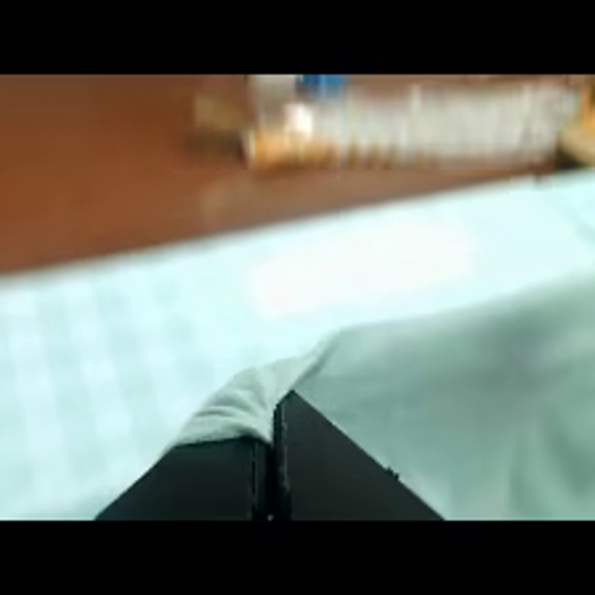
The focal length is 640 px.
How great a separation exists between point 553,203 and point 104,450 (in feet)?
2.792

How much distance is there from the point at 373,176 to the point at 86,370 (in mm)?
622

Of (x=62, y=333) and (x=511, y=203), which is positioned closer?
(x=62, y=333)

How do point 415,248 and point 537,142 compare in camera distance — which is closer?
point 415,248

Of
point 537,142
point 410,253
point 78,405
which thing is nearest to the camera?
point 78,405

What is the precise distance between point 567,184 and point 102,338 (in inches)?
33.61

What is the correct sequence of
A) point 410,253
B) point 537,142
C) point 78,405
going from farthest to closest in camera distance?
point 537,142
point 410,253
point 78,405

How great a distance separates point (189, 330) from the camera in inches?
34.36

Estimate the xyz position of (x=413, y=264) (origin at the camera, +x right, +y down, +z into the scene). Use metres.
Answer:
(0.210, -0.068, 0.990)

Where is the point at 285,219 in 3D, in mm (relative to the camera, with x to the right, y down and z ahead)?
(14, -149, 1068)

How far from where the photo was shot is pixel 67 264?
3.187ft

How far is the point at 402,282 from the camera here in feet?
3.163

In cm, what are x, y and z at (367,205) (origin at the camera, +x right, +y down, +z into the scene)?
(15.6, -17.6, 109.8)

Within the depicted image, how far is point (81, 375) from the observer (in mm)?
809

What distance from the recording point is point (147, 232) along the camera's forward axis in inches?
40.66

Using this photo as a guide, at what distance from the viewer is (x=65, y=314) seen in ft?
2.872

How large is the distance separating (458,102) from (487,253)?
0.447 metres

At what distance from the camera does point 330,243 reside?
1010mm

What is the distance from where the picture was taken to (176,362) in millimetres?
835

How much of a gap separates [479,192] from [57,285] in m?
0.714

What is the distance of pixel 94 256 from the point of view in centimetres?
98.8

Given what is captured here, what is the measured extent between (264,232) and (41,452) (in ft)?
1.559
